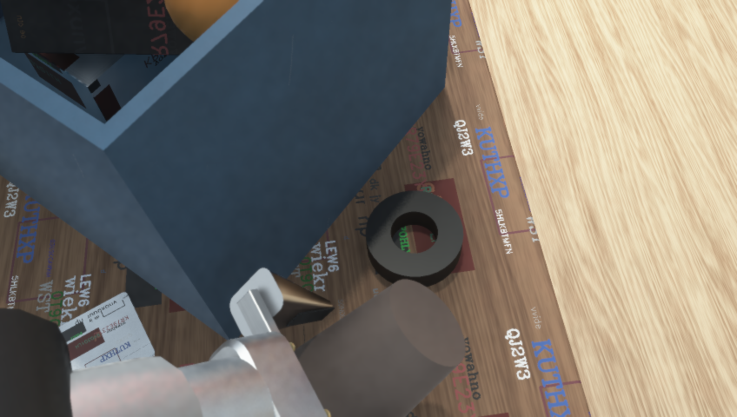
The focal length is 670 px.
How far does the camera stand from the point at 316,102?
1.224 feet

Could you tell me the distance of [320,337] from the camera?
34.6 centimetres

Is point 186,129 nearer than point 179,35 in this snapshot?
Yes

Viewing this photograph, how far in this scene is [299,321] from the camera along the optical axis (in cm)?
34.3

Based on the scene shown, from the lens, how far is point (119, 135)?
0.254m

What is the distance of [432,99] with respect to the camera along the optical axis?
0.531 meters

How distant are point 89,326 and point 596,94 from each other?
1183mm

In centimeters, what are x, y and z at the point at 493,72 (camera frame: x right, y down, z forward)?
(26.4, -28.8, 142.6)

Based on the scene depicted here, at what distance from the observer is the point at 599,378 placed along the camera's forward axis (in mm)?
1093

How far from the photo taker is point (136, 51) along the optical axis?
0.451m

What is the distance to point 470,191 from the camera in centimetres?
49.2

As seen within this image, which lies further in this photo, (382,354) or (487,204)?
(487,204)

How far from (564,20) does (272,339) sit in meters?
1.371

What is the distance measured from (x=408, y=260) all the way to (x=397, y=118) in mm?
109

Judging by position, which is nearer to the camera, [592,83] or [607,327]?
[607,327]

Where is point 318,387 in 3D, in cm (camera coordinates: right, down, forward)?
(-2.4, 8.8, 32.9)

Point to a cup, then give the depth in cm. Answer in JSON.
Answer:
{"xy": [384, 354], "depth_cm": 31.2}

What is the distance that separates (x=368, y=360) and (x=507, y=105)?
3.733ft
